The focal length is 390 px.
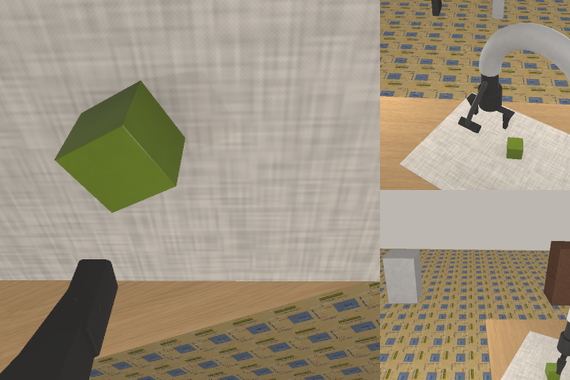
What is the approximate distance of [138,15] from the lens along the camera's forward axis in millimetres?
221

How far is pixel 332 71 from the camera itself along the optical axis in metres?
0.231

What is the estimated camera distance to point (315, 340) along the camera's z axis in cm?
208.6

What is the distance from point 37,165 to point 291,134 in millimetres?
194

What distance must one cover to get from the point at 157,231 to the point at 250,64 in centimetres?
17.7

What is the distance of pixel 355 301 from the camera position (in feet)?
5.899

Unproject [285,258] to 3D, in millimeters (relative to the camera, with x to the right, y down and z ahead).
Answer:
(90, 65, 363)

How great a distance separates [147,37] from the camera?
9.04 inches

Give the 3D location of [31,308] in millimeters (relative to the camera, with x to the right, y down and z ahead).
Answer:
(-180, 134, 470)

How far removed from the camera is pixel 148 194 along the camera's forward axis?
0.812ft

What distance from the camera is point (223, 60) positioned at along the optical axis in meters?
0.234

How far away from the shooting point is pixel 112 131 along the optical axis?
0.710ft

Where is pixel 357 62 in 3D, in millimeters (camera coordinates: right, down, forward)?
(102, -78, 225)

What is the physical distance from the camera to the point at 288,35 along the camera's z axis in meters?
0.219
